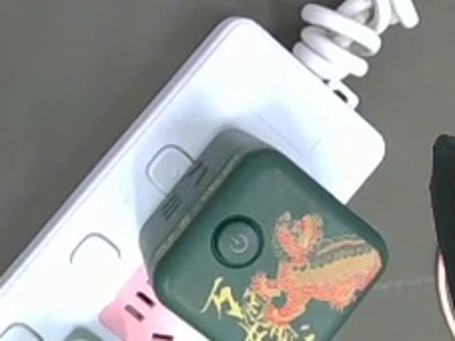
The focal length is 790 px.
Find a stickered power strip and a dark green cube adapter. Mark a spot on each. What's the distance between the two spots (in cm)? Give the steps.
Stickered power strip: pixel (77, 285), depth: about 27.7 cm
Dark green cube adapter: pixel (263, 261), depth: about 22.8 cm
Gap across the image: about 6.6 cm
Depth gap = 27.7 - 22.8 = 4.9 cm
Total distance = sqrt(gap across the image^2 + depth gap^2) = sqrt(6.6^2 + 4.9^2) = 8.2 cm
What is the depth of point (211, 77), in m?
0.284
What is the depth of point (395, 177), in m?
0.327
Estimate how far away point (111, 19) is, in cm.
30.9
